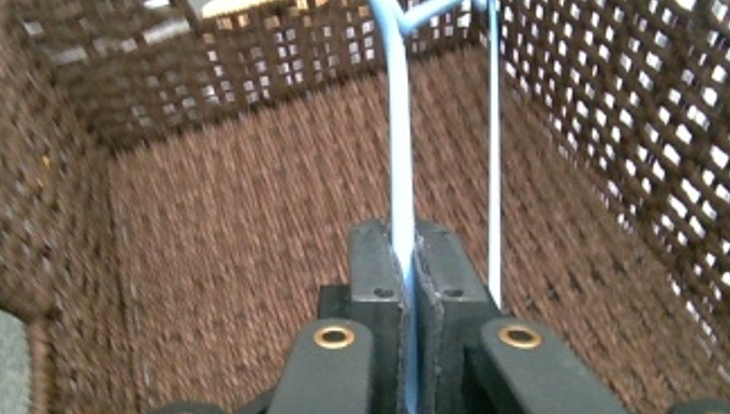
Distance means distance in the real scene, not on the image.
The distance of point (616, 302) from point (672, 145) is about 75mm.
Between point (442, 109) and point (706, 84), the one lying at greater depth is point (442, 109).
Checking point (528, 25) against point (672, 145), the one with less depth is point (672, 145).
